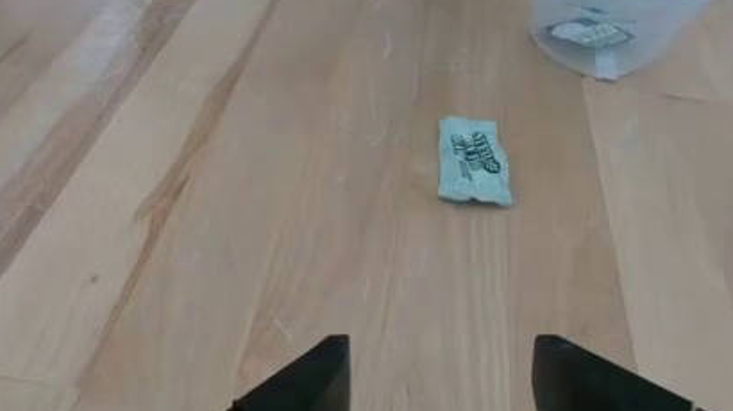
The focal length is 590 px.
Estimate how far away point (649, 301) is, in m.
0.238
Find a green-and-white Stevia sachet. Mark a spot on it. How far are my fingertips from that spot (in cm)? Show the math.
Where the fingertips would meet: pixel (438, 359), depth ≈ 10.9 cm
Green-and-white Stevia sachet: pixel (474, 159), depth ≈ 27.8 cm
Forward = object depth - fingertip depth = 27.8 - 10.9 = 16.9 cm
Right of the fingertips ≈ 3.4 cm
Down from the fingertips ≈ -6.6 cm
Total distance = √(forward² + right² + down²) = √(16.9² + 3.4² + (-6.6)²) = 18.5 cm
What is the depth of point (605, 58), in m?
0.337
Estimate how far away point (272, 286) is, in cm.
22.3
